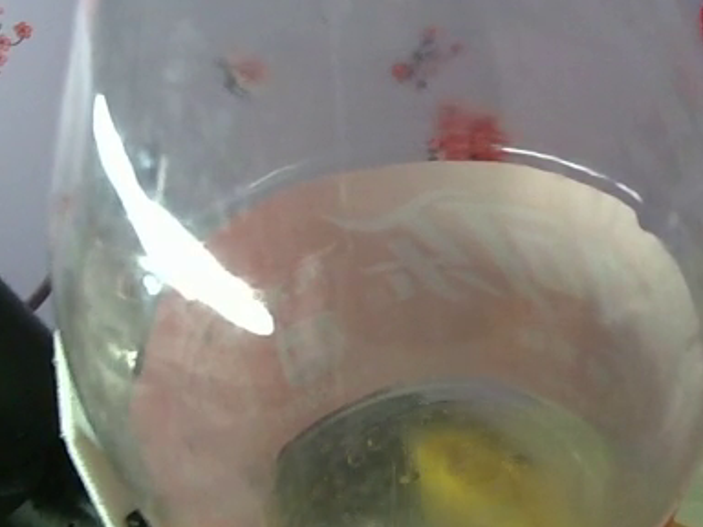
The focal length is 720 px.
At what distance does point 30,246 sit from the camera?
0.66 metres

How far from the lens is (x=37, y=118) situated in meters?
0.62

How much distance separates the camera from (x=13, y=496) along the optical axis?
0.736 ft

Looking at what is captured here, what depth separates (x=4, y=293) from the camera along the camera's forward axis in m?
0.22

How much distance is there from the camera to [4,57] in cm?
59.6

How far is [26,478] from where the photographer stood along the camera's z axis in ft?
0.74

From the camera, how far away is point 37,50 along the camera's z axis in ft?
1.96

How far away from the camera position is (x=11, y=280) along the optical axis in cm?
67.6
